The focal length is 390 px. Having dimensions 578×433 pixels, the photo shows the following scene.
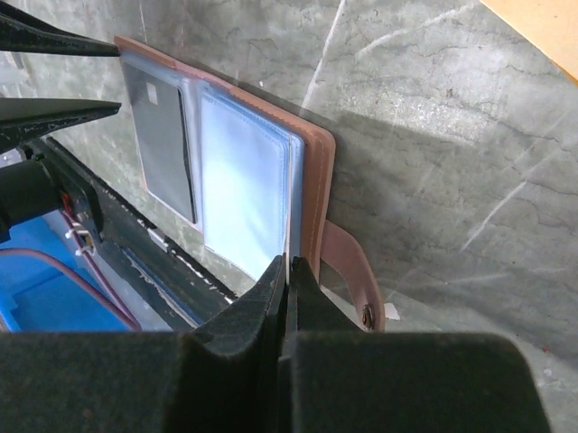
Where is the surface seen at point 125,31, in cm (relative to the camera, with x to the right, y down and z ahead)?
(-9.3, -10.5, 22.5)

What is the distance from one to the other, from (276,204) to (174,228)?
0.151 m

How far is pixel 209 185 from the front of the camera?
0.204m

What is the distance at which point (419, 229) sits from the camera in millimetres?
135

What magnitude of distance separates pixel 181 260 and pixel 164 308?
0.309ft

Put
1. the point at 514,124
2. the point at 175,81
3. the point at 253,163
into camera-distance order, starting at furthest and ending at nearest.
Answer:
1. the point at 175,81
2. the point at 253,163
3. the point at 514,124

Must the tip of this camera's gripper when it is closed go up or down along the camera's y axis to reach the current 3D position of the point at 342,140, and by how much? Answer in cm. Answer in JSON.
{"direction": "up", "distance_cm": 4.6}

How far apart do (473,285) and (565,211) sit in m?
0.040

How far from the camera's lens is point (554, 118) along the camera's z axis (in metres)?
0.092

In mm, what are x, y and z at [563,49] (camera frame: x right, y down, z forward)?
(58, -35, 79)

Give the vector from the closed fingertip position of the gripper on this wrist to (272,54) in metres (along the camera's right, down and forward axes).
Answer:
(-0.007, -0.081, 0.002)

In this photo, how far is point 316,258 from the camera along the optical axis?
6.80 inches

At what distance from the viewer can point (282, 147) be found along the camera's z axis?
5.86 inches

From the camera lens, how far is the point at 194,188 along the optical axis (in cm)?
22.1

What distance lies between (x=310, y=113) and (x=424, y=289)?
0.260 ft

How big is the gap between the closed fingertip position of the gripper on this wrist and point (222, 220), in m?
0.072

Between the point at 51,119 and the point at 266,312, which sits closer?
the point at 266,312

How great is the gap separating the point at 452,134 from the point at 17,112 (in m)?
0.199

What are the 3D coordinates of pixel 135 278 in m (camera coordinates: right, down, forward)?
(-0.159, 0.064, 0.413)

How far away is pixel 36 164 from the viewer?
1.424 ft

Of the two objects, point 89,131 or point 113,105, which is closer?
point 113,105

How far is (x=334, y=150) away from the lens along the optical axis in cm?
14.6

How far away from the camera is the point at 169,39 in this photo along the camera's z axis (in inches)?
7.73

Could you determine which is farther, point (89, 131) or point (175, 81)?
point (89, 131)

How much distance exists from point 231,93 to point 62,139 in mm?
318

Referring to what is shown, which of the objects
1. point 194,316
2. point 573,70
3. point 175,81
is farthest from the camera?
point 194,316

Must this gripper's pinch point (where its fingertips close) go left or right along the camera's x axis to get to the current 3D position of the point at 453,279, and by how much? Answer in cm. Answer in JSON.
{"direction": "right", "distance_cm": 5.6}
